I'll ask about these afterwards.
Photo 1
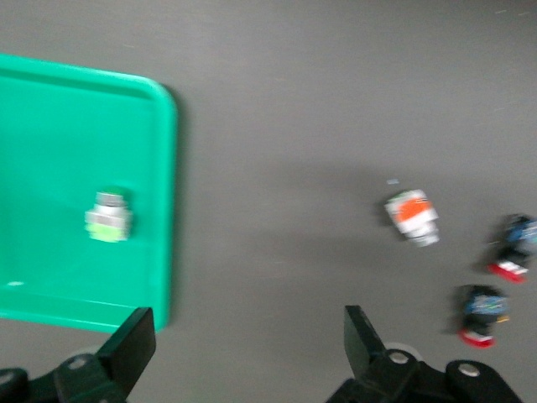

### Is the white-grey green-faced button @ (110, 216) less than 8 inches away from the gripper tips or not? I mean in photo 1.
nope

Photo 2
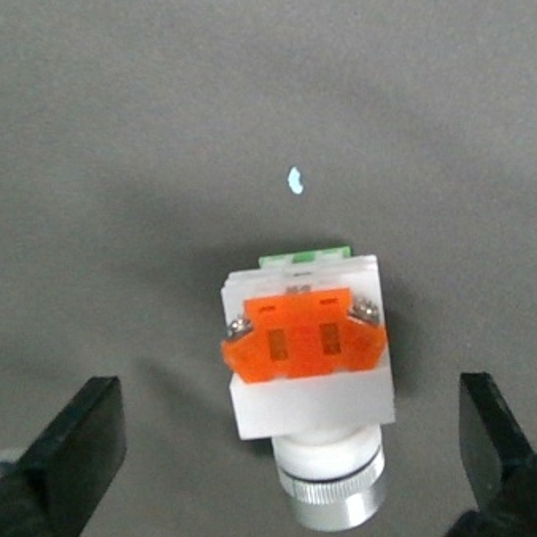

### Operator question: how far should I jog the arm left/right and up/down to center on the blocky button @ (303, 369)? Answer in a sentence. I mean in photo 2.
The lateral and vertical move bringing the gripper in line with the blocky button @ (303, 369) is 0.2 inches to the right and 0.9 inches up.

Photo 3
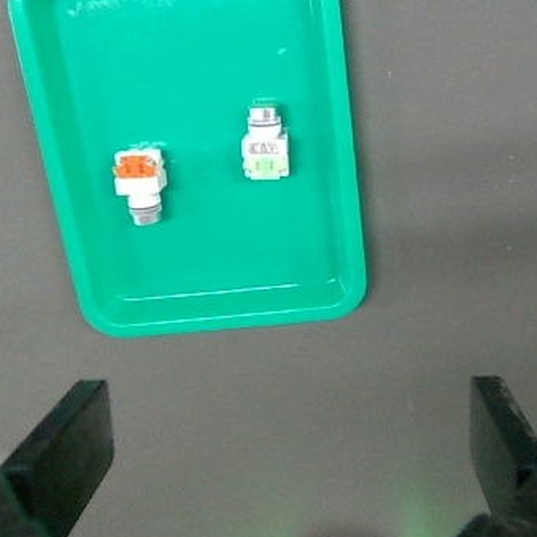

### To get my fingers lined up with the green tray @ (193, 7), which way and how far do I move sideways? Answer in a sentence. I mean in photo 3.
The off-center distance of the green tray @ (193, 7) from the gripper centerline is 4.2 inches to the left.

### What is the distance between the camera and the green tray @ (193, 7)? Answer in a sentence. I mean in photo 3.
Along the camera's viewing axis, the green tray @ (193, 7) is 20.2 inches out.

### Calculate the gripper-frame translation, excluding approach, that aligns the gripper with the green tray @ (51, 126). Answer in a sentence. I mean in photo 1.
To face the green tray @ (51, 126) head-on, the hand should translate 9.7 inches to the left and 5.3 inches up.

